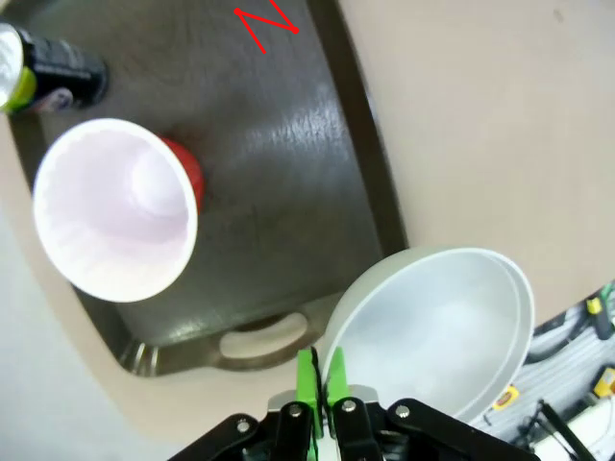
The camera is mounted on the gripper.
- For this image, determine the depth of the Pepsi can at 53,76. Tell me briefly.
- The depth is 15.5 cm.
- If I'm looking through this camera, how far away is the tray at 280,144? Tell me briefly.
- The camera is 26.3 cm from the tray at 280,144.
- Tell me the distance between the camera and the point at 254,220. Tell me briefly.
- Its depth is about 28.0 cm.
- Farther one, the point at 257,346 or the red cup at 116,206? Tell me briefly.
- It would be the point at 257,346.
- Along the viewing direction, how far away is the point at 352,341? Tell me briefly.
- Somewhere near 15.4 cm.
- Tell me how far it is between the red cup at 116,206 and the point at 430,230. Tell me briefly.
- Around 26.3 cm.
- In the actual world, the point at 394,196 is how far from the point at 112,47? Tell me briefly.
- 25.7 cm
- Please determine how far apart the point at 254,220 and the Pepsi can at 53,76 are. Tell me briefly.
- Around 18.7 cm.
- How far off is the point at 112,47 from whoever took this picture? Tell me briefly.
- 22.2 cm or so.
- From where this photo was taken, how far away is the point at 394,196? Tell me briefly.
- Close to 25.9 cm.
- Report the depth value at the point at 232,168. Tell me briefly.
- That's 26.5 cm.
